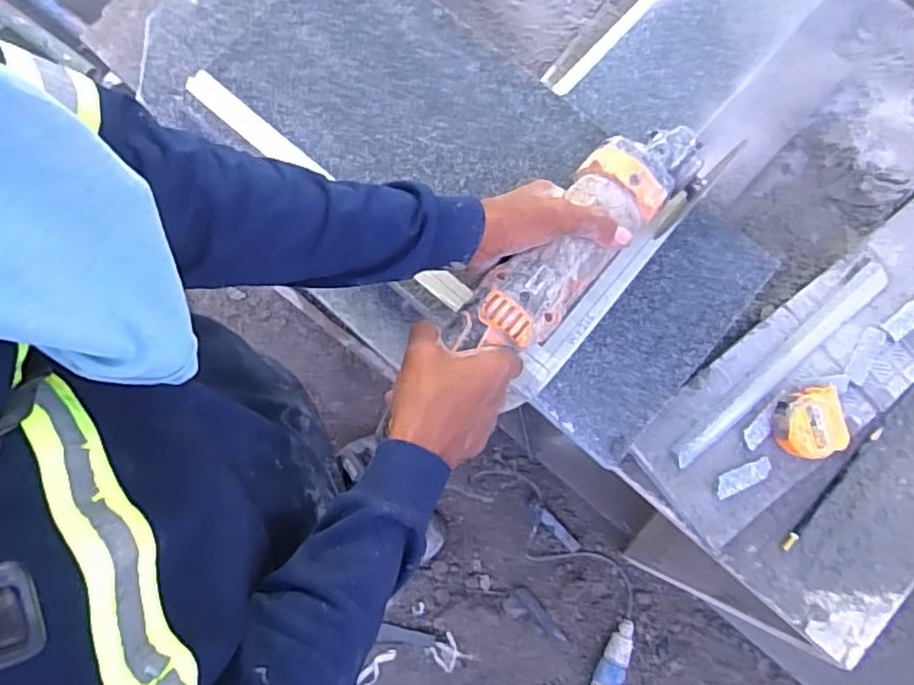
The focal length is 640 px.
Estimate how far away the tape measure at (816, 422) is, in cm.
57.0
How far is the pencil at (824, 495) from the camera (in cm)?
58.5
